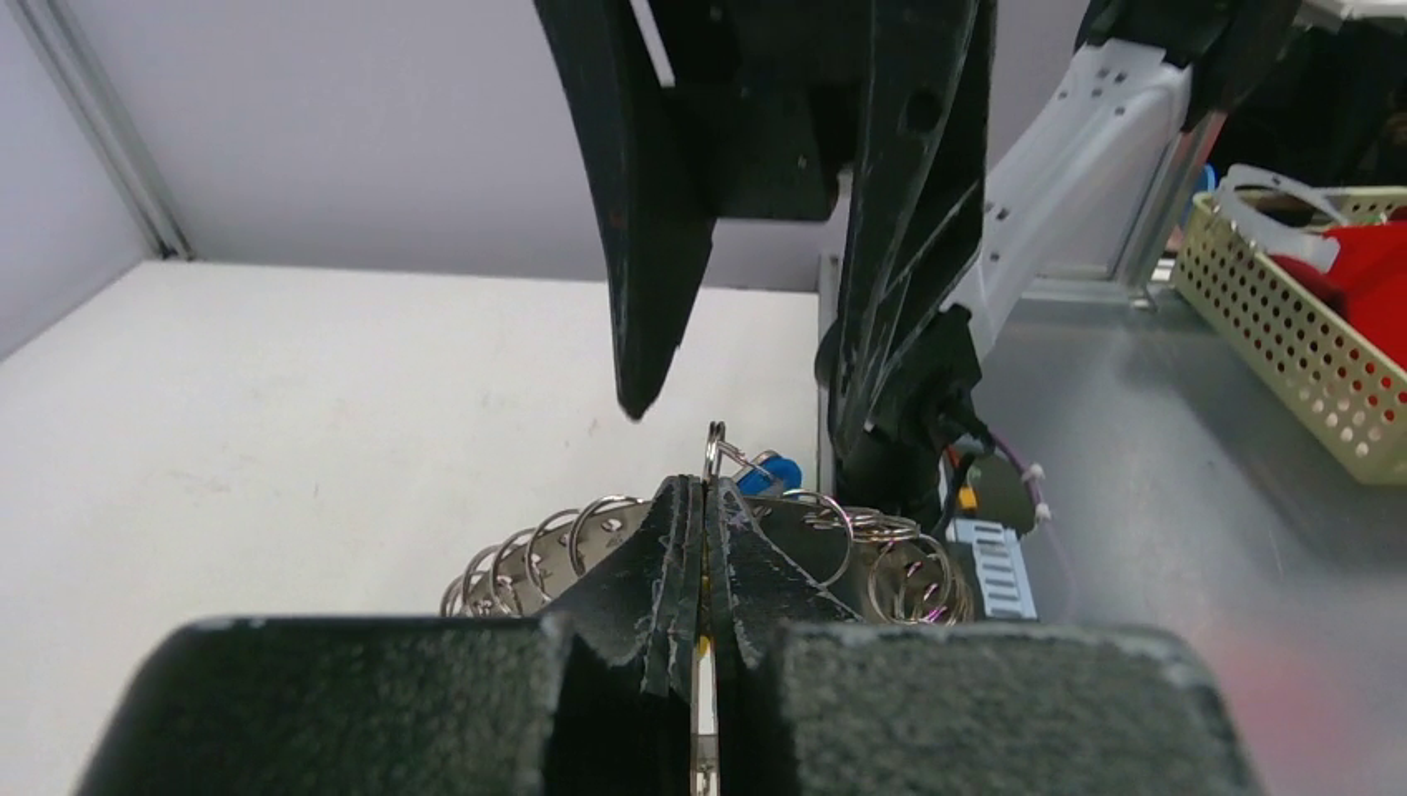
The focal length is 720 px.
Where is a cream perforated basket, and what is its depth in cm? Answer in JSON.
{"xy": [1341, 385], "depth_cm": 49.5}
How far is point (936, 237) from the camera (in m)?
0.196
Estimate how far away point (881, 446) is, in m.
0.421
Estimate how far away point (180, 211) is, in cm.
76.6
